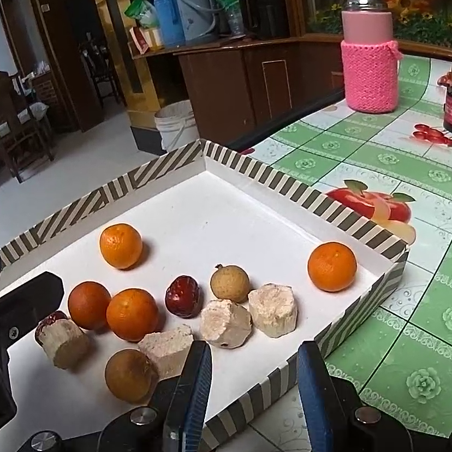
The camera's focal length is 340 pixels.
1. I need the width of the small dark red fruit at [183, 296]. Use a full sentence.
From the image, the width of the small dark red fruit at [183, 296] is estimated at 2 centimeters.
